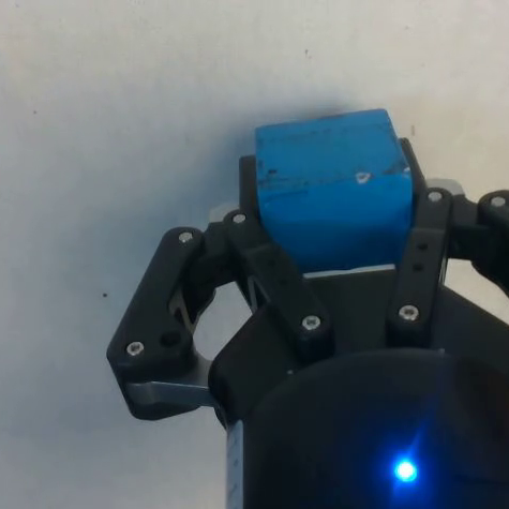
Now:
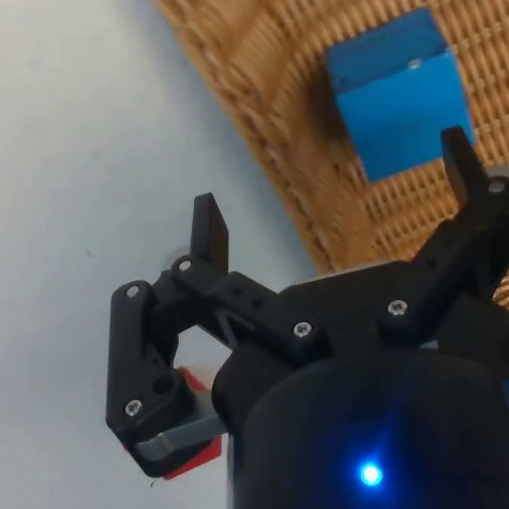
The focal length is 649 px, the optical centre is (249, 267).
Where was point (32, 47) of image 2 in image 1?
out of view
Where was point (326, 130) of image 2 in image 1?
out of view
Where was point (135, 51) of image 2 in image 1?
out of view
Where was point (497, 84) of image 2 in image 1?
out of view
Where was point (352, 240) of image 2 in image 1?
out of view
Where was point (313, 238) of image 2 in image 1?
out of view
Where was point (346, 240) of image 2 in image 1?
out of view
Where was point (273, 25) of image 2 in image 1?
out of view
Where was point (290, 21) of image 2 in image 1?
out of view
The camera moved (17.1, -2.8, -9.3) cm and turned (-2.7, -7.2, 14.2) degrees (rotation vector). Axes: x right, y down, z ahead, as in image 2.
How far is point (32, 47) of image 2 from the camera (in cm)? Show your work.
In image 1: out of view, so can't triangulate
Estimated depth ≈ 32.2 cm
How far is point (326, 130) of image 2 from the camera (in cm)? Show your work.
In image 1: out of view, so can't triangulate
Estimated depth ≈ 33.8 cm
